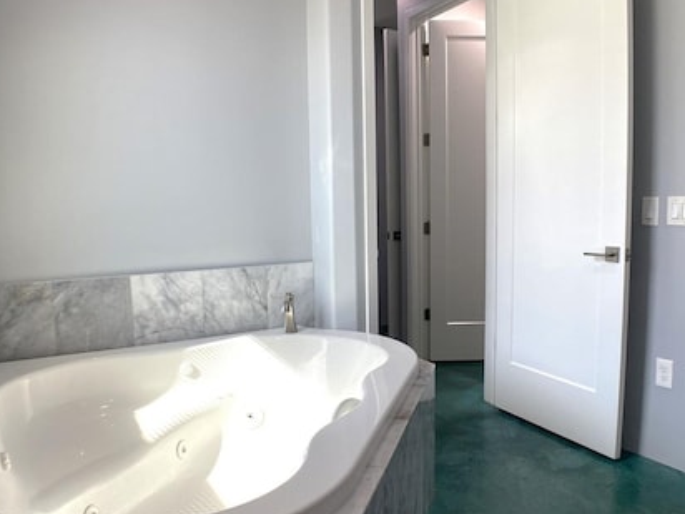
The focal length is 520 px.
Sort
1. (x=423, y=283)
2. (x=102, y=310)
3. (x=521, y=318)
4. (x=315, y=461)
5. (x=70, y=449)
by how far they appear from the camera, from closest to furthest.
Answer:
(x=315, y=461), (x=70, y=449), (x=102, y=310), (x=521, y=318), (x=423, y=283)

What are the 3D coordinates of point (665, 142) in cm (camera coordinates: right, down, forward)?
(123, -44, 190)

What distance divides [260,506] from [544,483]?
1403mm

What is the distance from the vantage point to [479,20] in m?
3.33

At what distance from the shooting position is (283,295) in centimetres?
232

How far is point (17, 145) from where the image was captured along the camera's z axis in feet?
6.26

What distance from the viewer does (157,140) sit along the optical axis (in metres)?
2.11

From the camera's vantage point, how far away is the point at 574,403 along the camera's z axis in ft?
7.12

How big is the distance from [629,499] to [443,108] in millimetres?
2448

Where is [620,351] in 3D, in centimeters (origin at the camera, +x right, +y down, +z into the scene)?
(109, 37, 197)

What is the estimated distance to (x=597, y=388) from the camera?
2067mm

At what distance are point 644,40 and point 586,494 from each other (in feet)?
5.65

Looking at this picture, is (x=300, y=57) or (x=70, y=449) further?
(x=300, y=57)

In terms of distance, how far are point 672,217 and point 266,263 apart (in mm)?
1637

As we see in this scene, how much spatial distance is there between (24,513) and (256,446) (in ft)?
2.31

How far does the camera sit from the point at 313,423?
1.83m

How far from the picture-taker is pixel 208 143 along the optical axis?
2200 mm

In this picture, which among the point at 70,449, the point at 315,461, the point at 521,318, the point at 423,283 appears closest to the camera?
the point at 315,461

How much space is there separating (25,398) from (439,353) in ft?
7.92

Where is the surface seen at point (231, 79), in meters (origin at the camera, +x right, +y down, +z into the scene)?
(-0.45, -0.75, 2.22)

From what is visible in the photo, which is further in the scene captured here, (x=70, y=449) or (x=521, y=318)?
(x=521, y=318)

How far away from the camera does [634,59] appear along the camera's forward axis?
6.57 ft

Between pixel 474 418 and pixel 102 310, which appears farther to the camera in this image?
pixel 474 418
